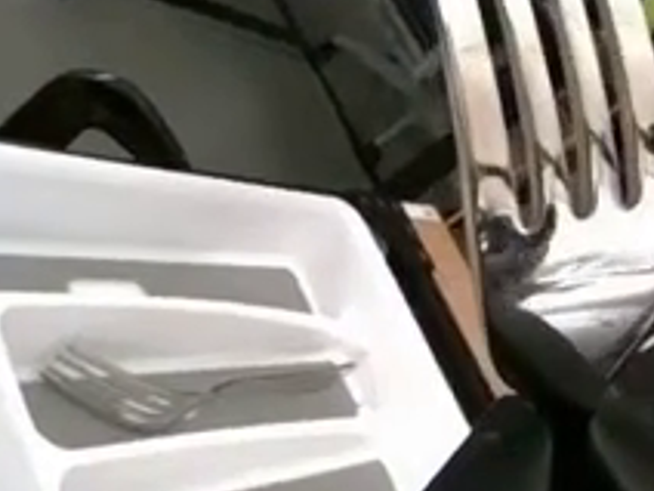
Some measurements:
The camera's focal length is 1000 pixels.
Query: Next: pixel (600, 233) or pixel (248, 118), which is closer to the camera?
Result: Pixel (600, 233)
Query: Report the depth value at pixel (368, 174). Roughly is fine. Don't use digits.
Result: One hundred thirteen inches
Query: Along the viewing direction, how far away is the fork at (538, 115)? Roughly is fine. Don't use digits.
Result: Four inches
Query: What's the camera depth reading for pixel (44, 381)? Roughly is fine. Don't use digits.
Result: Fifteen inches
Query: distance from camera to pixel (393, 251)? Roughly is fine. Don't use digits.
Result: Twenty-five inches
